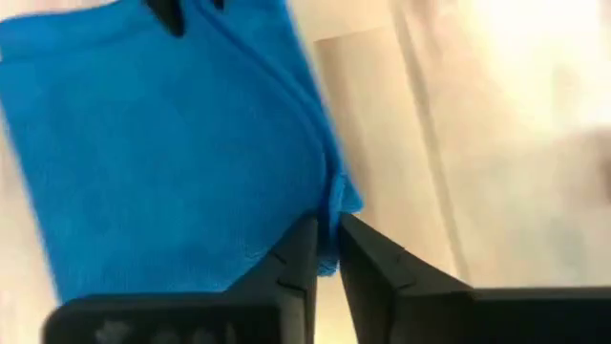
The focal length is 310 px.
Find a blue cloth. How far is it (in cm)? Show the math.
Location: (170, 132)
Endpoints: (23, 170), (327, 119)
Size in the image = √((327 − 23)² + (170 − 119)²) = 308 px
Actual size ≈ 13.9 cm
Depth = focal length × actual size / size in the image = 310 × 13.9 / 308 = 14.0 cm
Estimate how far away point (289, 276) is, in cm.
6.1
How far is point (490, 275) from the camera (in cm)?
14.6
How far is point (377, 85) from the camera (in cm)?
15.7
